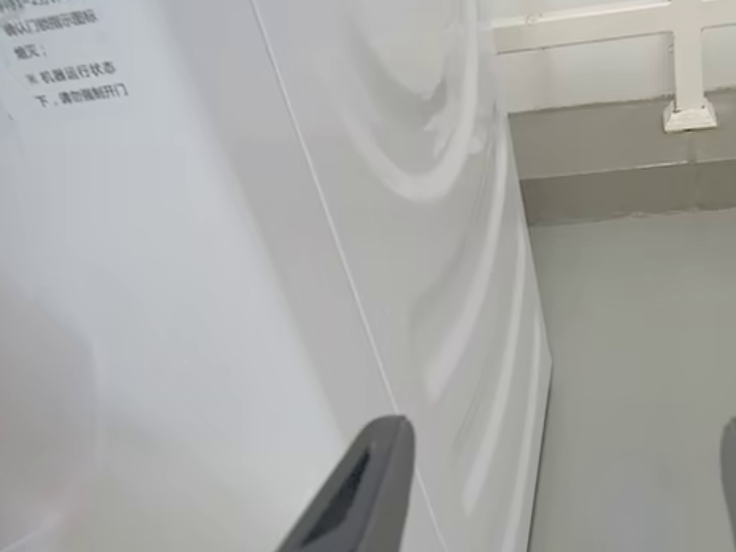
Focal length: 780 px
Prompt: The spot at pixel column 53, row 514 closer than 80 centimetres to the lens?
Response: Yep.

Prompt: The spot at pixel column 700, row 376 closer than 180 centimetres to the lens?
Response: Yep.

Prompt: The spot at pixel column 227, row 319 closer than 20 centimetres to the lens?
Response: Nope.

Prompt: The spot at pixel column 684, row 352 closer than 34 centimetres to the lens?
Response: Nope.

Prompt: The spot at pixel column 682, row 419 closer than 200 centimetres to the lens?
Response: Yep.

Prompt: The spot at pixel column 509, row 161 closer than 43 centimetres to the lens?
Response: Nope.

